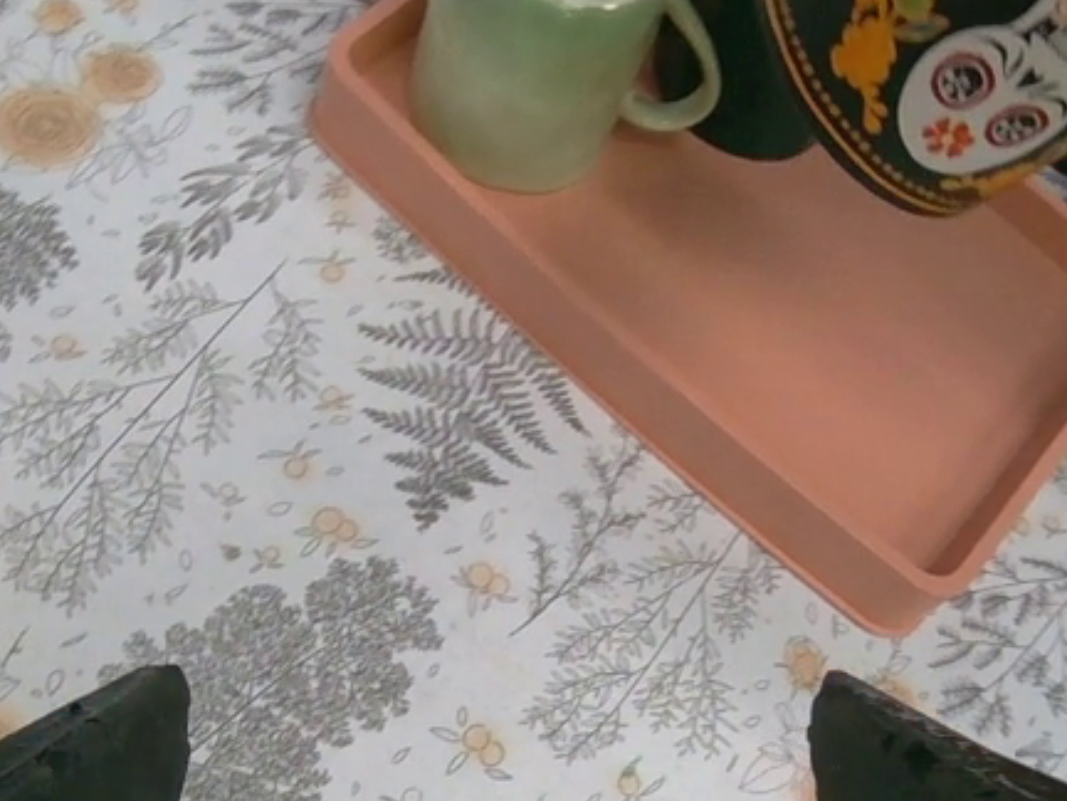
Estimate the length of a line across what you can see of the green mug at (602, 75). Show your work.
True span: about 12.9 cm
Edge pixels: (413, 75), (719, 75)
Apparent span = 719 - 413 = 306 px
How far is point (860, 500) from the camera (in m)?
0.437
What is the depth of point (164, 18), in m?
0.453
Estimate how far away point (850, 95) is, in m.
0.284
